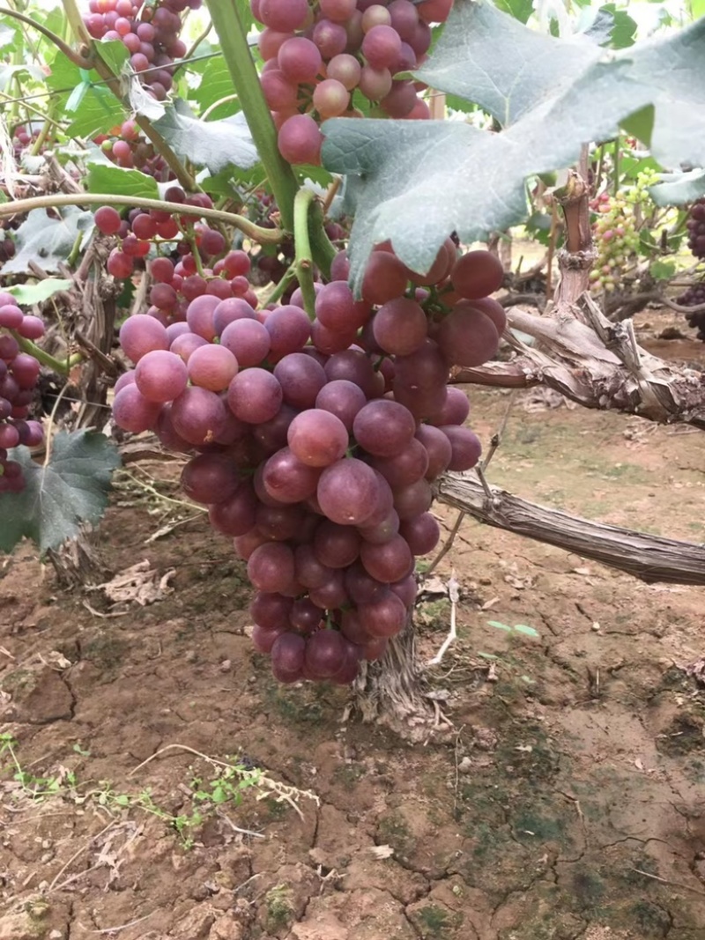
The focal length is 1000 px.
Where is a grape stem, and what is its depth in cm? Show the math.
Pixel: (305, 250)
Edges: (300, 189), (309, 319)
Span in pixels = √((309 − 300)² + (319 − 189)²) = 130 px
Physical span ≈ 6.4 cm
Depth = focal length × physical span ÷ span in pixels = 1000 × 6.4 ÷ 130 = 49.2 cm
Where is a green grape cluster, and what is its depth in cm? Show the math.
Pixel: (618, 230)
Edges: (600, 290), (639, 173)
Span in pixels = √((639 − 600)² + (290 − 173)²) = 123 px
Physical span ≈ 17.8 cm
Depth = focal length × physical span ÷ span in pixels = 1000 × 17.8 ÷ 123 = 144.7 cm
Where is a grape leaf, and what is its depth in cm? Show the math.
Pixel: (208, 139)
Edges: (156, 122), (258, 158)
Span in pixels = √((258 − 156)² + (158 − 122)²) = 108 px
Physical span ≈ 6.7 cm
Depth = focal length × physical span ÷ span in pixels = 1000 × 6.7 ÷ 108 = 62.0 cm
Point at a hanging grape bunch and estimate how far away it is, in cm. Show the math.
Pixel: (321, 438)
Edges: (286, 678), (343, 254)
Span in pixels = √((343 − 286)² + (678 − 254)²) = 428 px
Physical span ≈ 20.6 cm
Depth = focal length × physical span ÷ span in pixels = 1000 × 20.6 ÷ 428 = 48.1 cm
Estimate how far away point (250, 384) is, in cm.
46.0
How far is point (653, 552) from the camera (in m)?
0.739
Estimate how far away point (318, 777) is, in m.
0.770
